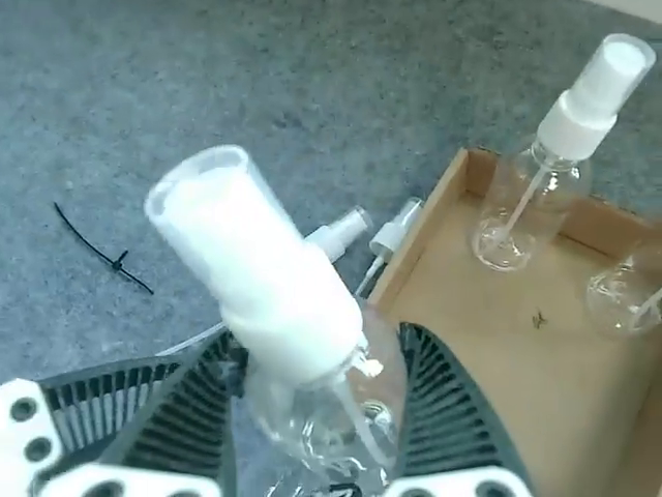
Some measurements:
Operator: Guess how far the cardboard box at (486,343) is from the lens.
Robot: 0.264 meters.
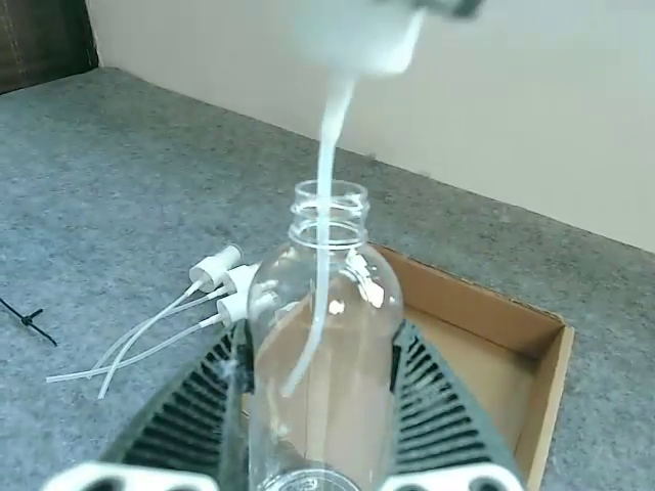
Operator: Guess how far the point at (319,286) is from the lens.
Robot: 0.112 meters.
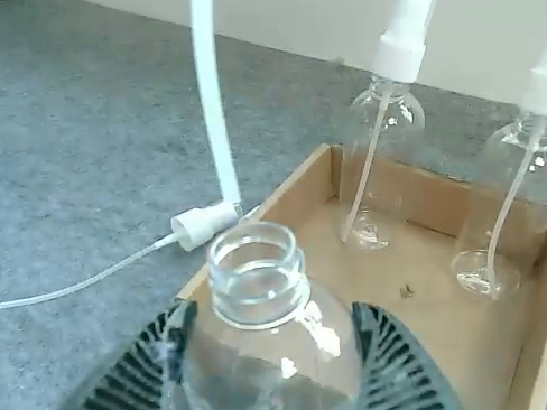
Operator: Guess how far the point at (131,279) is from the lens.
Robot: 0.294 meters.
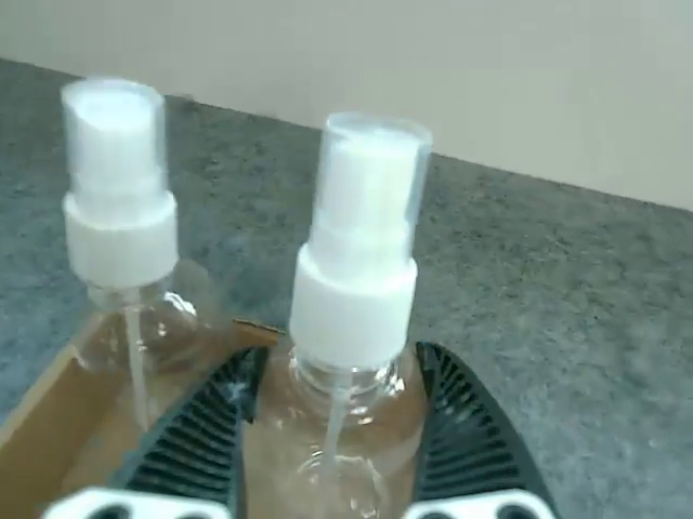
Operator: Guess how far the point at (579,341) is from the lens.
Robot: 0.239 meters.
